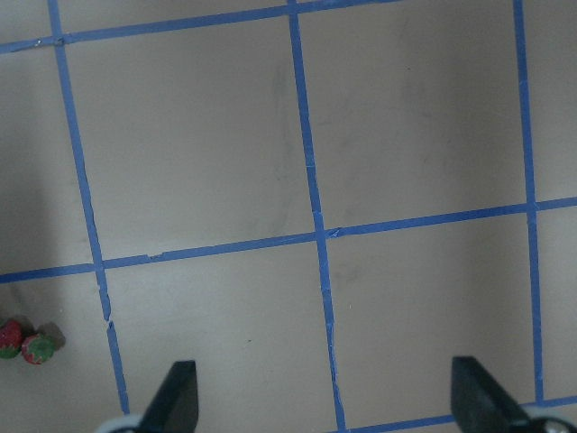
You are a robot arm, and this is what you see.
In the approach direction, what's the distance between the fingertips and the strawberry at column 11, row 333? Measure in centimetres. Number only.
27.1
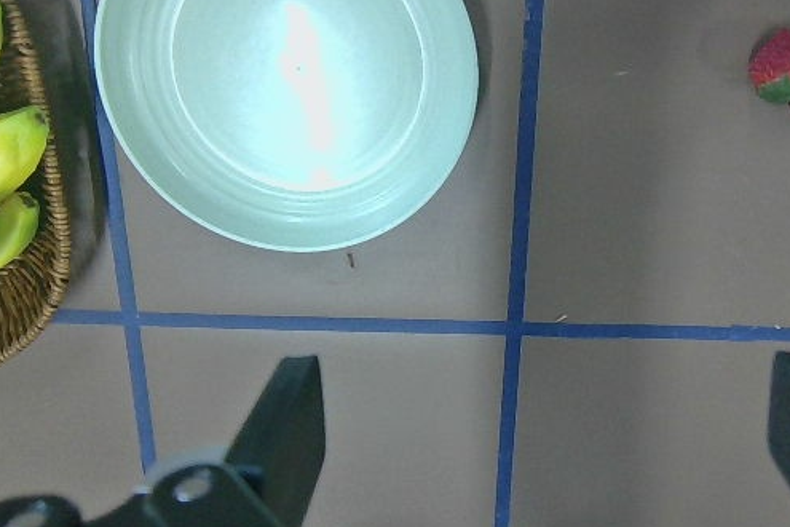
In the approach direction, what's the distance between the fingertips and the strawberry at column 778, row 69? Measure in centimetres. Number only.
24.8
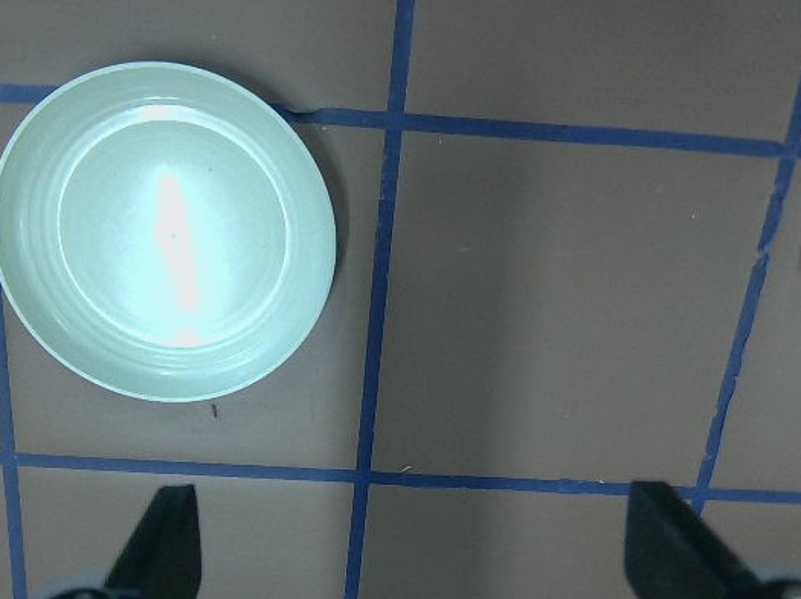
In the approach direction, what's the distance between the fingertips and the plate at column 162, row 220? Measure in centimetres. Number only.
27.6
